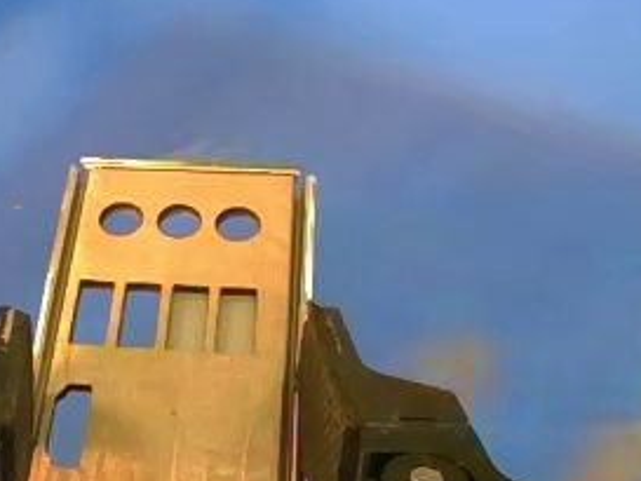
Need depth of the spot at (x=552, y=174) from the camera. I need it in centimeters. 39.5 centimeters.
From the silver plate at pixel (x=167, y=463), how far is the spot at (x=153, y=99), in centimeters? Estimated: 28.9 centimeters.
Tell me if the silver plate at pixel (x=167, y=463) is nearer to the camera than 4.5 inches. no
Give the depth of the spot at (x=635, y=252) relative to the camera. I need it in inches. Looks like 14.4 inches.
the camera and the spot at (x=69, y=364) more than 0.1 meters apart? yes
